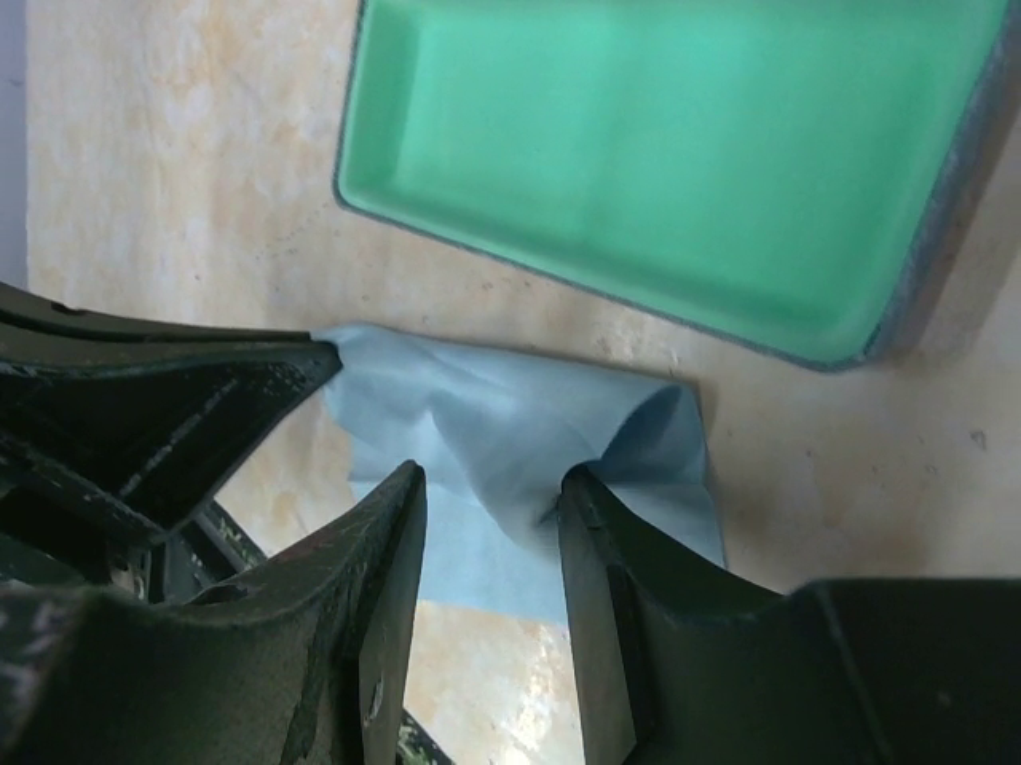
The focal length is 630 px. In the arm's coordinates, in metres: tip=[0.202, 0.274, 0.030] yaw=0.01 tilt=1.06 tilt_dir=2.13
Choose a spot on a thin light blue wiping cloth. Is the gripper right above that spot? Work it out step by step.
Thin light blue wiping cloth: pixel (495, 421)
Going straight down, the gripper lands at: (528, 466)
Offset right in the image ~ -0.015 m
Offset up in the image ~ 0.010 m
Image right, in the arm's axes = (cos(yaw), sin(yaw)) = (cos(0.01), sin(0.01)) = (1.000, 0.010)
Image up, in the arm's axes = (-sin(yaw), cos(yaw)) = (-0.010, 1.000)
Move = offset right * image right + offset up * image up = -0.015 * (1.000, 0.010) + 0.010 * (-0.010, 1.000) = (-0.015, 0.010) m
Target = tip + move = (0.202, 0.274) + (-0.015, 0.010) = (0.187, 0.284) m
Length of the move = sqrt((-0.015)**2 + 0.010**2) = 0.018 m
Lined up (within 0.02 m)? 0.018 < 0.02, so yes
